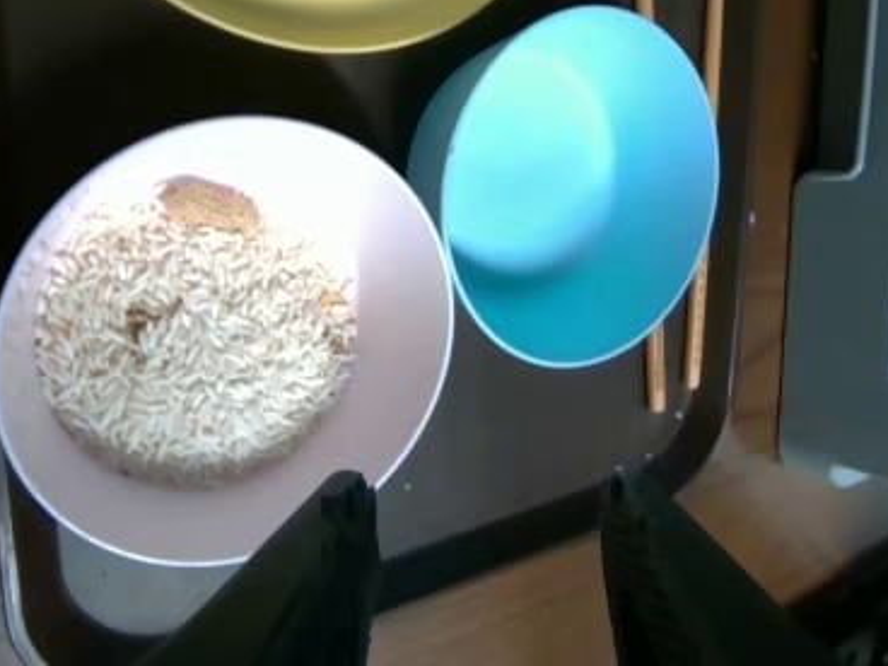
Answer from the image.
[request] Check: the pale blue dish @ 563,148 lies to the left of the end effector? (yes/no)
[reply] No
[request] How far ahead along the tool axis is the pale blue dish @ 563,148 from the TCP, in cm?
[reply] 21.9 centimeters
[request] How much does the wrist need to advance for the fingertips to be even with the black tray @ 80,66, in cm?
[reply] 14.0 centimeters
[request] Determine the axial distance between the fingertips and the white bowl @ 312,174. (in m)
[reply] 0.146 meters
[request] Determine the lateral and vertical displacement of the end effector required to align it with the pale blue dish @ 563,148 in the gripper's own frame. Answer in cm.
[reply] Right 3.2 centimeters and down 3.2 centimeters
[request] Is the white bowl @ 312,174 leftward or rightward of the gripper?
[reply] Left
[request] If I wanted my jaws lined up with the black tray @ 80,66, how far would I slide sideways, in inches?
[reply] Left 4.3 inches
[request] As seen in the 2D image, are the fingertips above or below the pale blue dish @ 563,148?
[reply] Below
